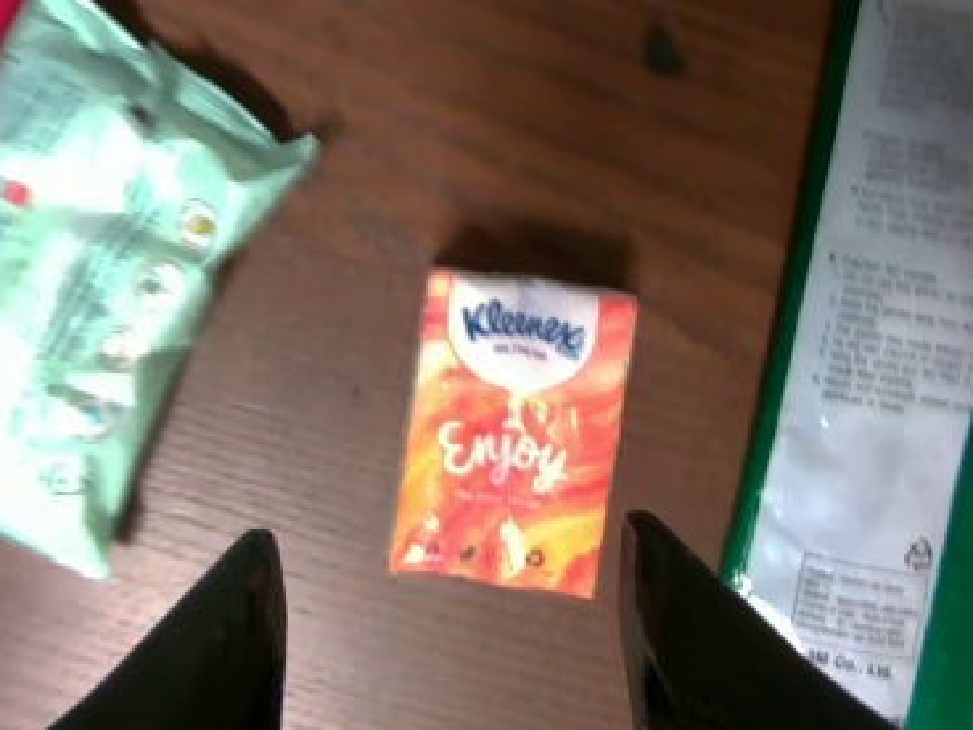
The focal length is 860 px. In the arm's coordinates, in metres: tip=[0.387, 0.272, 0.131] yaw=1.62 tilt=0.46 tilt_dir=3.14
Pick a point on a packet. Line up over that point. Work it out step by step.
Packet: at (511, 440)
Going straight down, the gripper lands at: (421, 443)
Error right in the image ~ 0.021 m
Error up in the image ~ 0.001 m
Image right, in the arm's axes = (cos(yaw), sin(yaw)) = (cos(1.62), sin(1.62)) = (-0.049, 0.999)
Image up, in the arm's axes = (-sin(yaw), cos(yaw)) = (-0.999, -0.049)
Move = error right * image right + error up * image up = 0.021 * (-0.049, 0.999) + 0.001 * (-0.999, -0.049) = (-0.002, 0.021) m
Goal = tip + move = (0.387, 0.272) + (-0.002, 0.021) = (0.385, 0.293) m
Distance to move = sqrt((-0.002)**2 + 0.021**2) = 0.021 m
Lined up already (within 0.02 m)? 0.021 >= 0.02, so no
